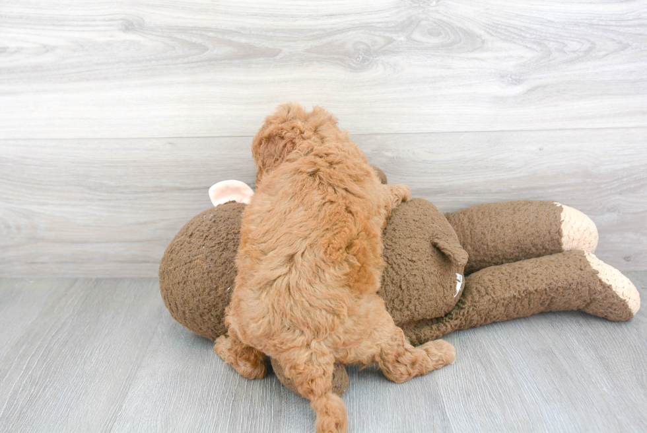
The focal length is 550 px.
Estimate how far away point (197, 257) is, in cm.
62.2
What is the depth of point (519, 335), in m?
0.651
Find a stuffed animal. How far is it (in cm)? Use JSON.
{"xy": [423, 268], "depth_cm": 61.1}
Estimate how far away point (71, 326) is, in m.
0.709
